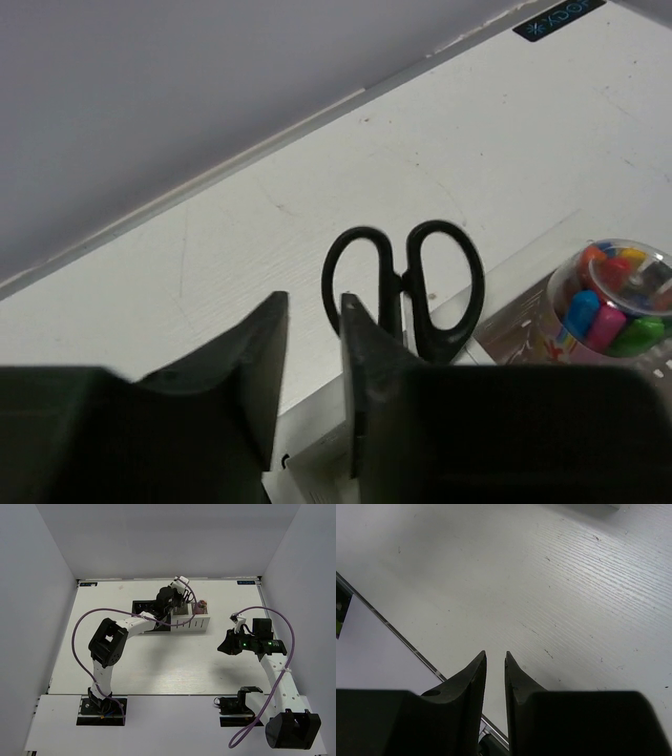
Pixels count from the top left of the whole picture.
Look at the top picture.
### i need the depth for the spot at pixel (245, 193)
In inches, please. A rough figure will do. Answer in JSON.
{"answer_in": 16}

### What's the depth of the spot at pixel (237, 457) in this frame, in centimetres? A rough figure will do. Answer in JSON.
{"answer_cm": 8}

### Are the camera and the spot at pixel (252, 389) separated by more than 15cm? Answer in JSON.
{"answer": false}

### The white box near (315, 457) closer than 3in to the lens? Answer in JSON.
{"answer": false}

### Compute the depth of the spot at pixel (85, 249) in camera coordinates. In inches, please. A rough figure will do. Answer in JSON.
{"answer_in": 16}

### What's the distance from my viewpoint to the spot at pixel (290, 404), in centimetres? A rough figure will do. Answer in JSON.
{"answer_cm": 30}

